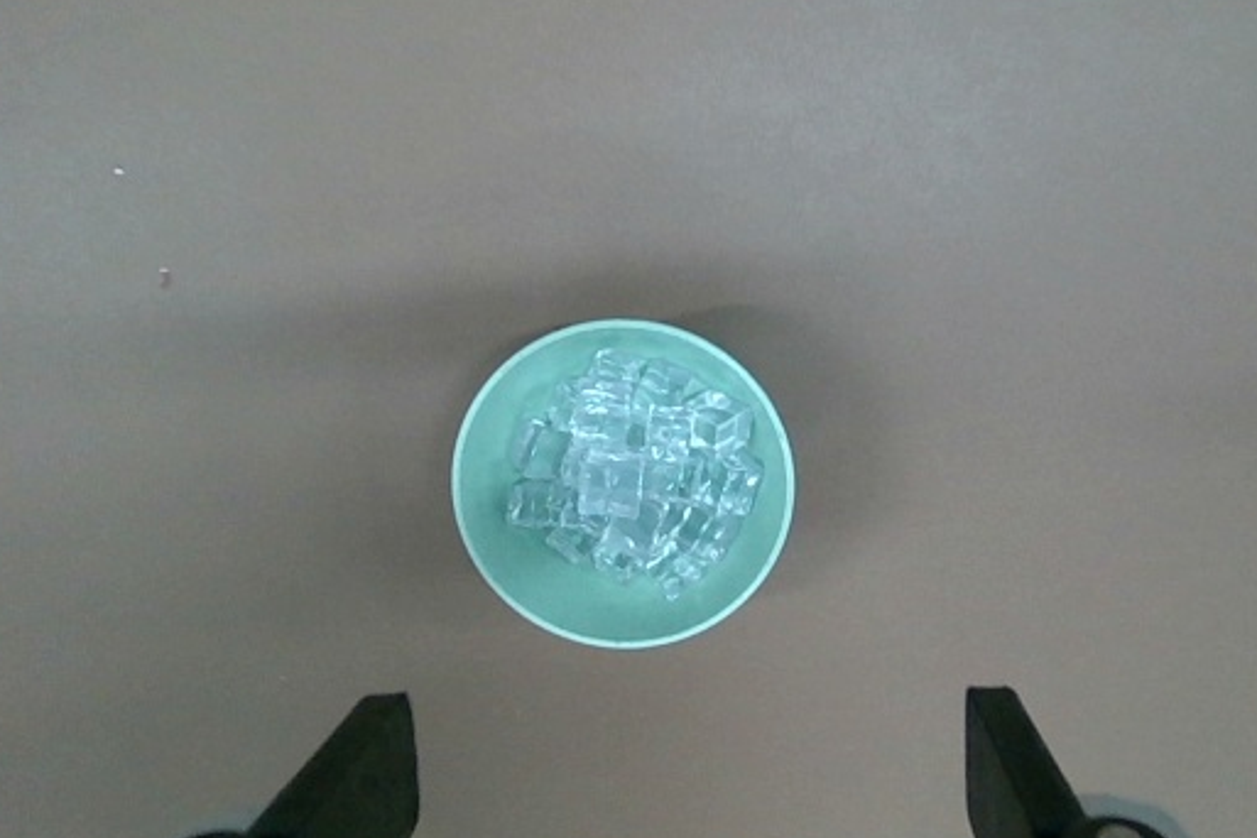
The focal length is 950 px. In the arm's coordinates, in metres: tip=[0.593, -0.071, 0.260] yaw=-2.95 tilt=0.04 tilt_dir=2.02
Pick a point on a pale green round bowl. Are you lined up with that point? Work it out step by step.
Pale green round bowl: at (577, 603)
Going straight down, the gripper lands at: (716, 422)
Error right in the image ≈ -0.059 m
Error up in the image ≈ -0.075 m
Image right, in the arm's axes = (cos(yaw), sin(yaw)) = (cos(-2.95), sin(-2.95)) = (-0.982, -0.190)
Image up, in the arm's axes = (-sin(yaw), cos(yaw)) = (0.190, -0.982)
Move = error right × image right + error up × image up = -0.059 × (-0.982, -0.190) + (-0.075) × (0.190, -0.982) = (0.044, 0.085) m
Target = tip + move = (0.593, -0.071) + (0.044, 0.085) = (0.637, 0.014) m
Distance to move = √(0.044² + 0.085²) = 0.096 m
Lined up (within 0.02 m)? 0.096 ≥ 0.02, so no
